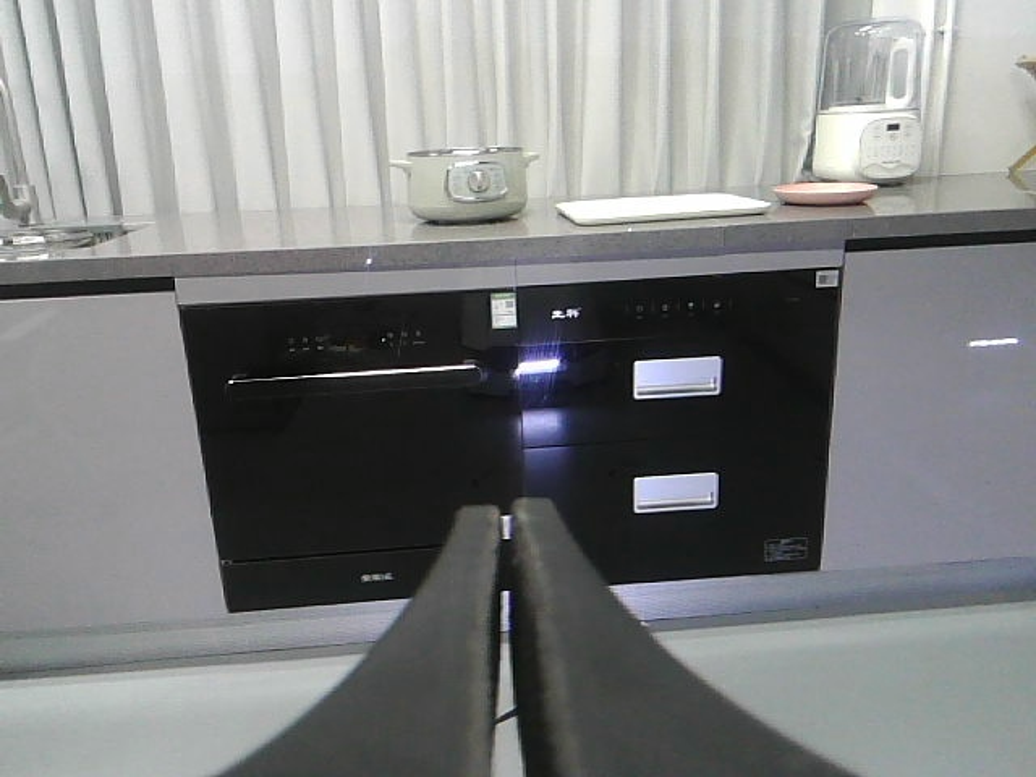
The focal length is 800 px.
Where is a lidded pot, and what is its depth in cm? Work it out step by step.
Pixel: (465, 183)
Endpoints: (406, 188), (526, 183)
Apparent span = √((526 - 406)² + (188 - 183)²) = 120 px
Physical span ≈ 23.4 cm
Distance = focal length × physical span / apparent span = 800 × 23.4 / 120 = 156.0 cm
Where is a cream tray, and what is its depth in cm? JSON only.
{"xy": [664, 208], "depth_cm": 157.6}
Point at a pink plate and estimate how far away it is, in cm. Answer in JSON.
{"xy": [824, 195], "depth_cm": 154.2}
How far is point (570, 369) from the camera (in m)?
1.462
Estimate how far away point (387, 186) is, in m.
1.974
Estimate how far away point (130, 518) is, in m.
1.477
